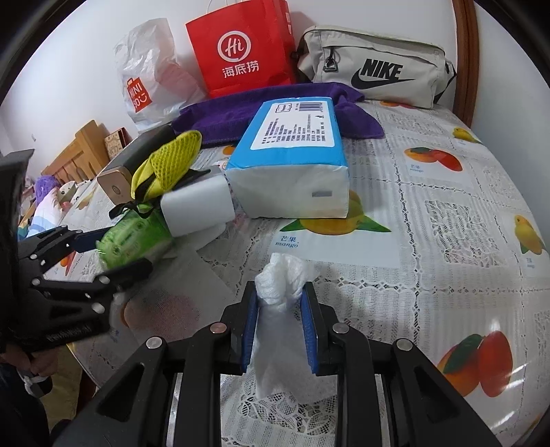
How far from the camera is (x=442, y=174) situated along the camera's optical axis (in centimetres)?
18.5

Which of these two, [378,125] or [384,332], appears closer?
[384,332]

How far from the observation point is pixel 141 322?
0.440ft

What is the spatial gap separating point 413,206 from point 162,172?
213 mm

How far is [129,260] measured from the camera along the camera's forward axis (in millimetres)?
140

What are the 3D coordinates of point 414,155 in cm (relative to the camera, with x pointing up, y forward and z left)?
(9.9, 21.4, -17.1)

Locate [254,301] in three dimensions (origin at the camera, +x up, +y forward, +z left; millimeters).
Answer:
(-33, 99, 12)

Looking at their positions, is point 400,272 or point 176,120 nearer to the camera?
point 400,272

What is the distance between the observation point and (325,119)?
0.172 metres

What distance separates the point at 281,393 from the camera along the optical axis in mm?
97

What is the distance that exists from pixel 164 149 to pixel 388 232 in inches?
7.49

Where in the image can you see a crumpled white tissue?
(282, 279)

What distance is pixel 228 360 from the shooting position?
6.3 centimetres

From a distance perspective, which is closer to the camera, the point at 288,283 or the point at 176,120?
the point at 288,283

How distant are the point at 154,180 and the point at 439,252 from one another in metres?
0.227

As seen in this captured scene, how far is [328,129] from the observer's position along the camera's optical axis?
15.7 cm

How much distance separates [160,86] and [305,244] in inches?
21.08

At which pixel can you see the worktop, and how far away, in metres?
(430, 241), 0.140 metres

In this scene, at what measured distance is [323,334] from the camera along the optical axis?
0.236 ft
